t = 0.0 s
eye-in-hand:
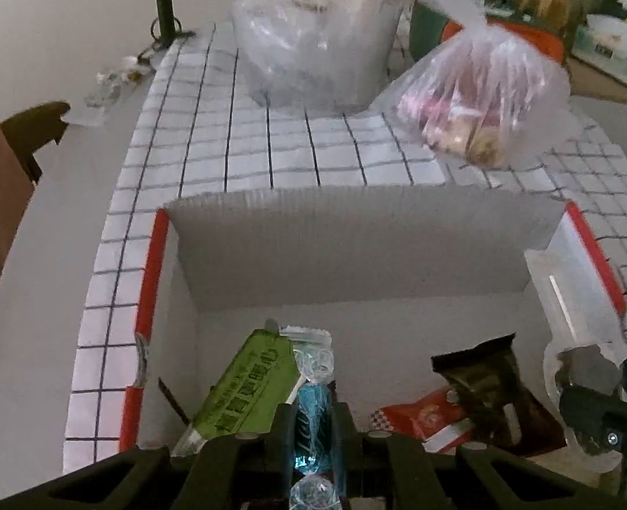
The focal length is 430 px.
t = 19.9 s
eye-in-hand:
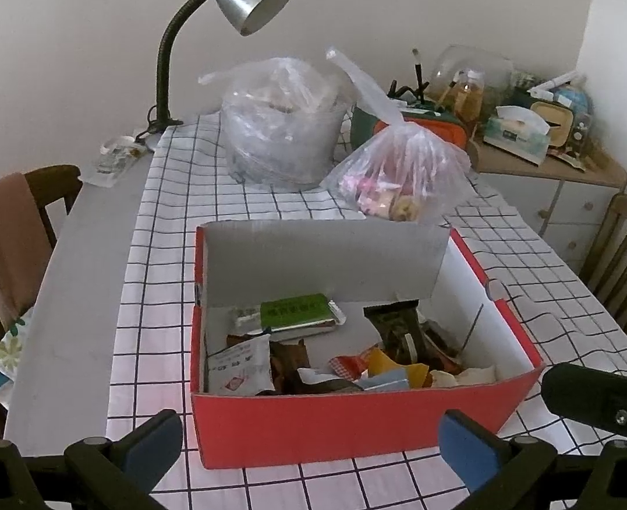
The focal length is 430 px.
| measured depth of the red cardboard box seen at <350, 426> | 0.298m |
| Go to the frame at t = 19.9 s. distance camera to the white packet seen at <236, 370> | 0.331m |
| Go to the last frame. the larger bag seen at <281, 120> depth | 0.664m |
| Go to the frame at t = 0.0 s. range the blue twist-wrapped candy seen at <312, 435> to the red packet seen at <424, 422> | 0.142m |
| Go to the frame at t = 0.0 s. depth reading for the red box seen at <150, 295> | 0.214m |
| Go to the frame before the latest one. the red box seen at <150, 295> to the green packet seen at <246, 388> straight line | 0.069m |
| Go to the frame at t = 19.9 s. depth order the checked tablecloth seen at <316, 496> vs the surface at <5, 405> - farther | the surface at <5, 405> |
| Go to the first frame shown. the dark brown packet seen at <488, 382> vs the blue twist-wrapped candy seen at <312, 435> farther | the dark brown packet |
